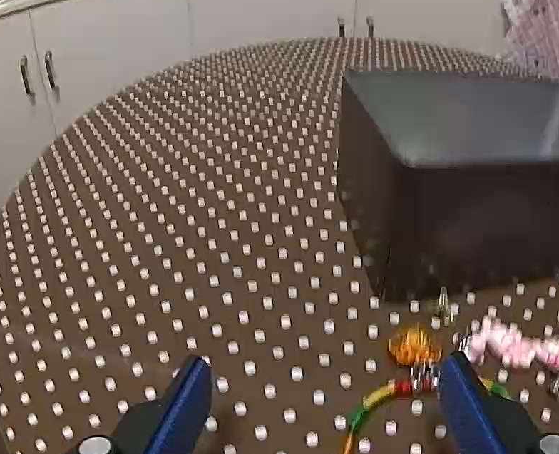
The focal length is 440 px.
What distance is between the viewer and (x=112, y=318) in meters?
0.175

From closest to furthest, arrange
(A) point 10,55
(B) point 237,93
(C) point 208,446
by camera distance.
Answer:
1. (C) point 208,446
2. (B) point 237,93
3. (A) point 10,55

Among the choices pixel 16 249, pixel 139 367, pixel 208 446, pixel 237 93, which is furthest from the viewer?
pixel 237 93

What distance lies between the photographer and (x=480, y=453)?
76 millimetres

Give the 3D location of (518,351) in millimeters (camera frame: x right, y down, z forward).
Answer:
(90, 47, 146)

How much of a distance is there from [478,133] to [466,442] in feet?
0.373

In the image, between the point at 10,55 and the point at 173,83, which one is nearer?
the point at 173,83

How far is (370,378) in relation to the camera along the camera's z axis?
0.487 feet

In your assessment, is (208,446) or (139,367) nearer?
(208,446)

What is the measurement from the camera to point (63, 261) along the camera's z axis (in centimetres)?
20.5

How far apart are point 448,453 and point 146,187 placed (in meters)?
0.208

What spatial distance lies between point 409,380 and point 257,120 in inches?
8.77

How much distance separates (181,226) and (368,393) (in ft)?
0.412

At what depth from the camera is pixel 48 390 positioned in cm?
14.6

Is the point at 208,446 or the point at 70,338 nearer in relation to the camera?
the point at 208,446

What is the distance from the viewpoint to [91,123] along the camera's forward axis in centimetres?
33.0

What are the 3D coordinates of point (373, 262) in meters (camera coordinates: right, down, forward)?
(0.039, 0.015, 0.181)

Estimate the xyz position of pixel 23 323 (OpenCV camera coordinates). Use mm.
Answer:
(-117, 42, 172)

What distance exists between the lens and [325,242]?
208 mm

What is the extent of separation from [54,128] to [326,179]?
0.963 meters

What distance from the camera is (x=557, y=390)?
13.4 centimetres

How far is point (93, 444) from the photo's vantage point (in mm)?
74

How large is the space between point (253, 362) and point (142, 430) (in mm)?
77
